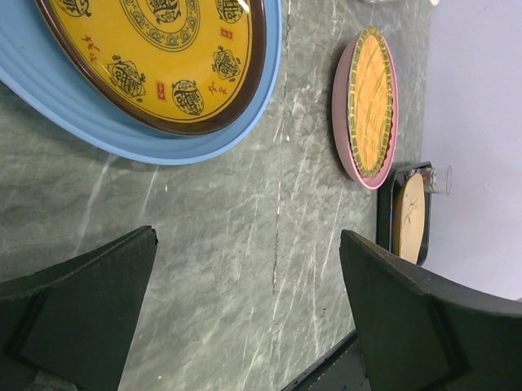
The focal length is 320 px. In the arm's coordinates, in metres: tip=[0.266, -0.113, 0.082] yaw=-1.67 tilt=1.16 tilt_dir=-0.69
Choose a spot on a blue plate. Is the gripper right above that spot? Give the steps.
Blue plate: pixel (37, 69)
Spot straight below the gripper: (155, 223)
Offset right in the picture ≈ -0.070 m
Offset up in the picture ≈ 0.066 m
Picture right, in the arm's axes = (cos(yaw), sin(yaw)) = (cos(-1.67), sin(-1.67)) = (-0.099, -0.995)
Picture up, in the arm's axes = (-sin(yaw), cos(yaw)) = (0.995, -0.099)
Move = offset right × picture right + offset up × picture up = -0.070 × (-0.099, -0.995) + 0.066 × (0.995, -0.099) = (0.073, 0.063) m
Goal = tip + move = (0.266, -0.113) + (0.073, 0.063) = (0.339, -0.050) m
Distance to move = √(0.073² + 0.063²) = 0.096 m
Lined up (within 0.02 m)? 0.096 ≥ 0.02, so no
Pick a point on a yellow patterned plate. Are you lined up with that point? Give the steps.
Yellow patterned plate: pixel (178, 63)
Spot straight below the gripper: (155, 223)
Offset right in the picture ≈ 0.006 m
Offset up in the picture ≈ 0.096 m
Picture right, in the arm's axes = (cos(yaw), sin(yaw)) = (cos(-1.67), sin(-1.67)) = (-0.099, -0.995)
Picture up, in the arm's axes = (-sin(yaw), cos(yaw)) = (0.995, -0.099)
Move = offset right × picture right + offset up × picture up = 0.006 × (-0.099, -0.995) + 0.096 × (0.995, -0.099) = (0.095, -0.015) m
Goal = tip + move = (0.266, -0.113) + (0.095, -0.015) = (0.361, -0.128) m
Distance to move = √(0.095² + (-0.015)²) = 0.096 m
Lined up (within 0.02 m)? 0.096 ≥ 0.02, so no
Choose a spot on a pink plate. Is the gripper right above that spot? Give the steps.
Pink plate: pixel (339, 99)
Spot straight below the gripper: (155, 223)
Offset right in the picture ≈ 0.204 m
Offset up in the picture ≈ 0.119 m
Picture right, in the arm's axes = (cos(yaw), sin(yaw)) = (cos(-1.67), sin(-1.67)) = (-0.099, -0.995)
Picture up, in the arm's axes = (-sin(yaw), cos(yaw)) = (0.995, -0.099)
Move = offset right × picture right + offset up × picture up = 0.204 × (-0.099, -0.995) + 0.119 × (0.995, -0.099) = (0.098, -0.215) m
Goal = tip + move = (0.266, -0.113) + (0.098, -0.215) = (0.364, -0.328) m
Distance to move = √(0.098² + (-0.215)²) = 0.236 m
Lined up (within 0.02 m)? 0.236 ≥ 0.02, so no
